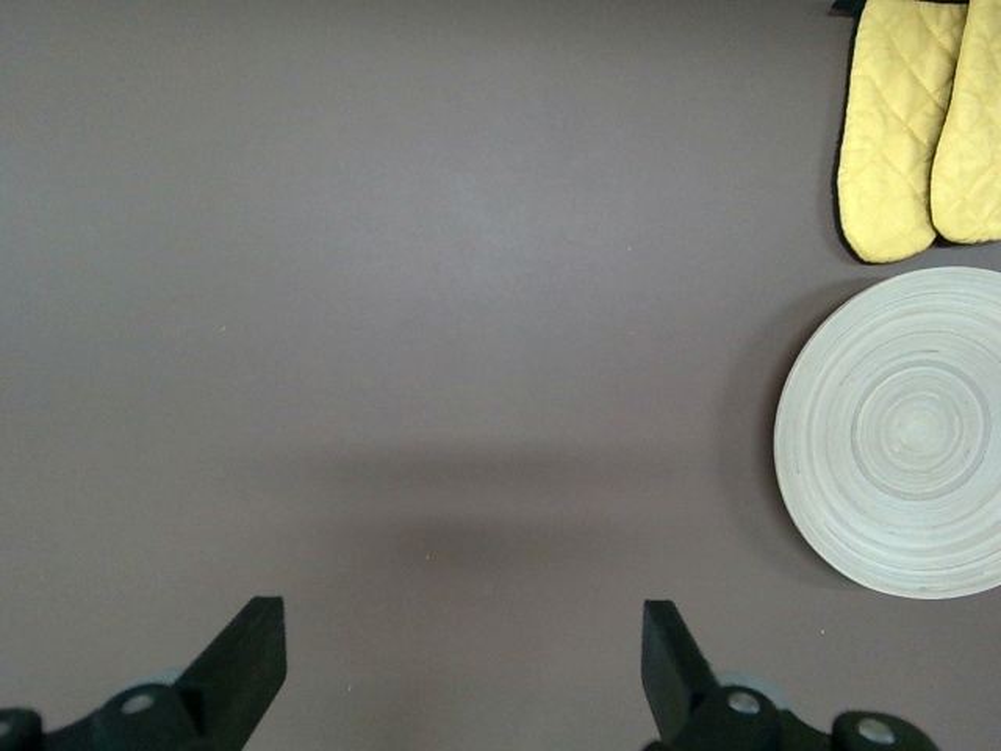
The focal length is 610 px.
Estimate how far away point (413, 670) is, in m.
0.58
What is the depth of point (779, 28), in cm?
52.8
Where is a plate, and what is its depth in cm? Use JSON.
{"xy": [887, 421], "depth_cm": 54.8}
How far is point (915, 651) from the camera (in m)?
0.58
